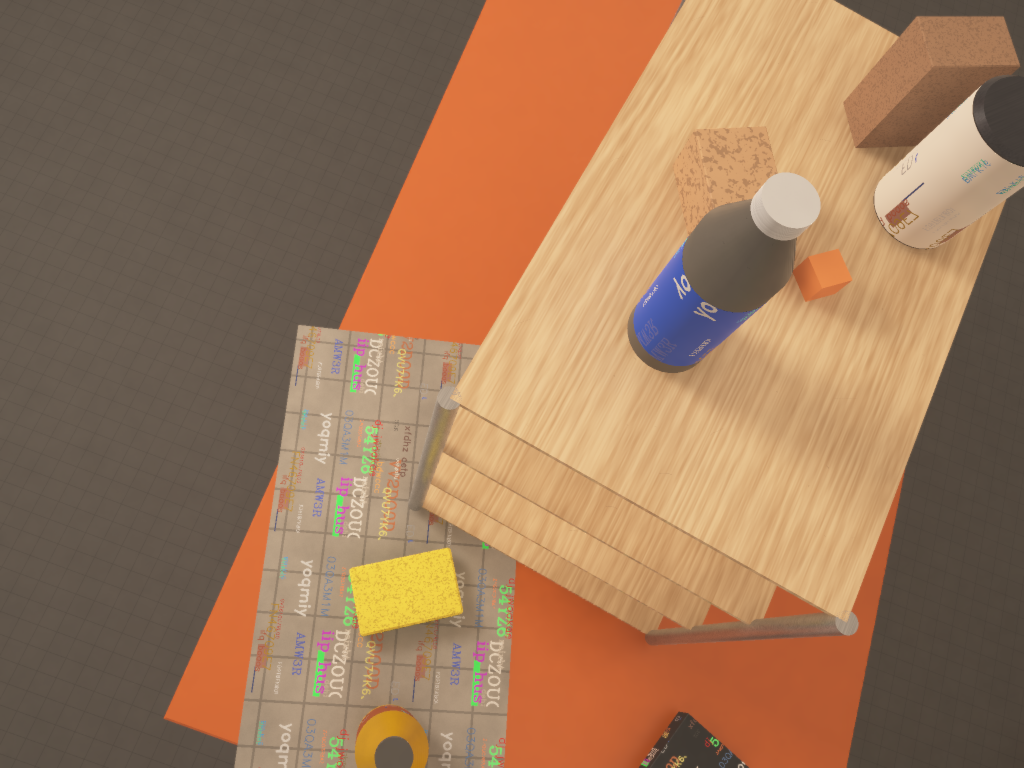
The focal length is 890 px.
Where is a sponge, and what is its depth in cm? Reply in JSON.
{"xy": [405, 591], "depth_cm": 89.4}
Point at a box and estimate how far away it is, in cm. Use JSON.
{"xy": [721, 169], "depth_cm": 59.0}
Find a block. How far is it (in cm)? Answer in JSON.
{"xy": [822, 275], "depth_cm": 60.5}
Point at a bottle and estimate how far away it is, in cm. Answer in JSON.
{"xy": [390, 740], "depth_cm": 69.7}
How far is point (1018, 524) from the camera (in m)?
1.890
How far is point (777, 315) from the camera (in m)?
0.618
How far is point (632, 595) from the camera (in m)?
0.813
